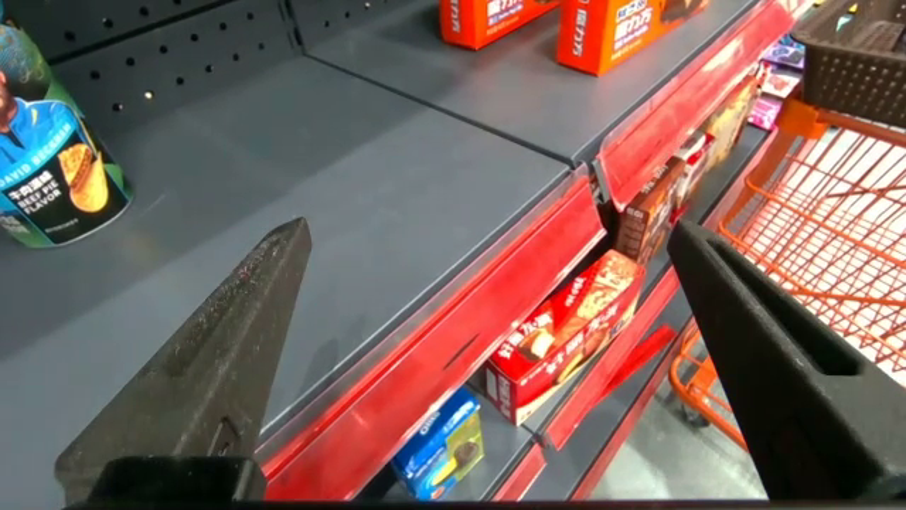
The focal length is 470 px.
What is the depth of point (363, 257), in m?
0.220
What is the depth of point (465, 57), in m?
0.348
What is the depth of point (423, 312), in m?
0.198
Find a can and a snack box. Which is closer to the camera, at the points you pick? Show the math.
Can: pixel (64, 186), depth ≈ 22.6 cm
Snack box: pixel (442, 452), depth ≈ 45.2 cm
Depths: 22.6 < 45.2
Closer: can
